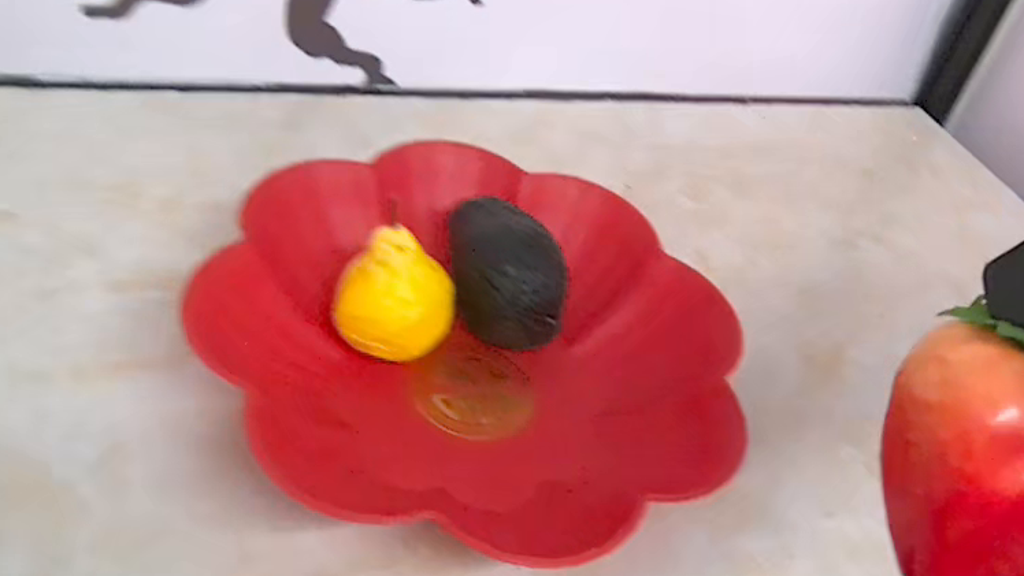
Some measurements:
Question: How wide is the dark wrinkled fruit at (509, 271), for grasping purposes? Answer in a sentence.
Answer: The estimated width of the dark wrinkled fruit at (509, 271) is 5.6 cm.

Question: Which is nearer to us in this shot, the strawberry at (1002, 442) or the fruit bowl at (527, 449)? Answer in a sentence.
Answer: Between the strawberry at (1002, 442) and the fruit bowl at (527, 449), the one more in the foreground is the strawberry.

